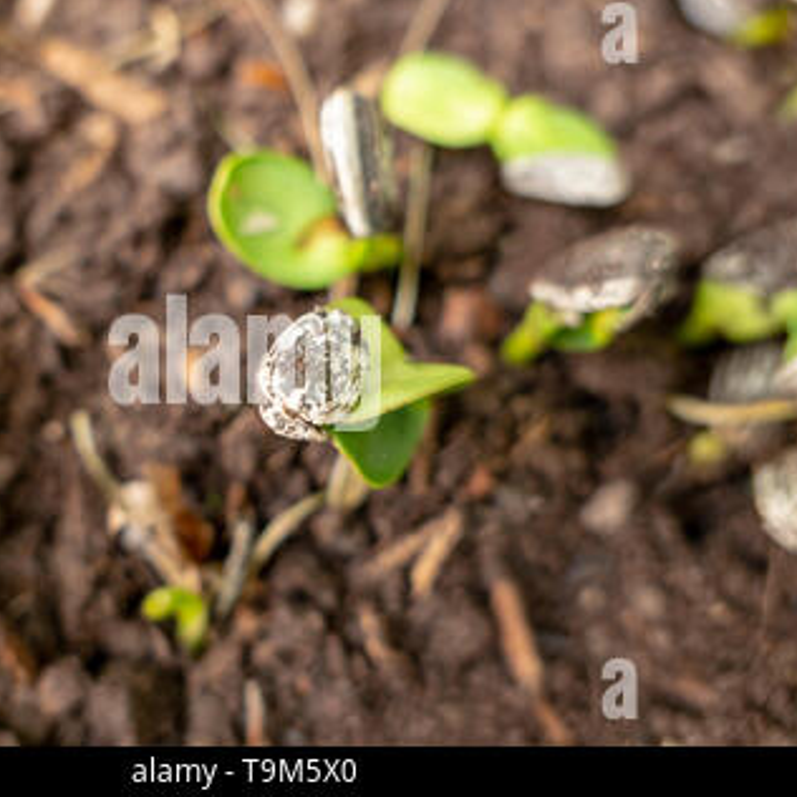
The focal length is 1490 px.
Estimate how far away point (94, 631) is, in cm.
12.7
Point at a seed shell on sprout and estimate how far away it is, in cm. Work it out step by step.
Location: (359, 162)
Edge pixels: (341, 89), (377, 233)
Span in pixels = sqrt((377 - 341)^2 + (233 - 89)^2) = 148 px
Actual span ≈ 1.2 cm
Depth = focal length * actual span / span in pixels = 1490 * 1.2 / 148 = 12.1 cm
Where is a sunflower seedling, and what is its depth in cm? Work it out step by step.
Location: (508, 129)
Edge pixels: (387, 74), (629, 190)
Span in pixels = sqrt((629 - 387)^2 + (190 - 74)^2) = 268 px
Actual span ≈ 2.4 cm
Depth = focal length * actual span / span in pixels = 1490 * 2.4 / 268 = 13.3 cm
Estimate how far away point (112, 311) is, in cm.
13.4
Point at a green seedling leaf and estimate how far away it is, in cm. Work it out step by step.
Location: (392, 404)
Edge pixels: (379, 488), (397, 339)
Span in pixels = sqrt((397 - 379)^2 + (488 - 339)^2) = 150 px
Actual span ≈ 1.1 cm
Depth = focal length * actual span / span in pixels = 1490 * 1.1 / 150 = 10.9 cm
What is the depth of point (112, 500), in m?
0.13
